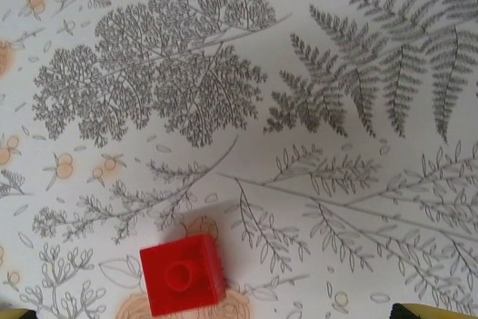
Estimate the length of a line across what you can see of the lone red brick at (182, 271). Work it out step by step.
Actual size: about 3.2 cm
Edges: (176, 240), (191, 310)
Size in the image = sqrt((191 - 176)^2 + (310 - 240)^2) = 72 px
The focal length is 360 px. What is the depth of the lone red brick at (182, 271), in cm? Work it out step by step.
Distance from the camera = focal length * actual size / size in the image = 360 * 3.2 / 72 = 16.0 cm
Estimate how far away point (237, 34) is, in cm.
19.4
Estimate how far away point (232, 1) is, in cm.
19.8
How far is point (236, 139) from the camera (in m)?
0.186
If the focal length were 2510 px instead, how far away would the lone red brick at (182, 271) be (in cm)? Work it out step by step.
Distance from the camera = focal length * actual size / size in the image = 2510 * 3.2 / 72 = 111.6 cm
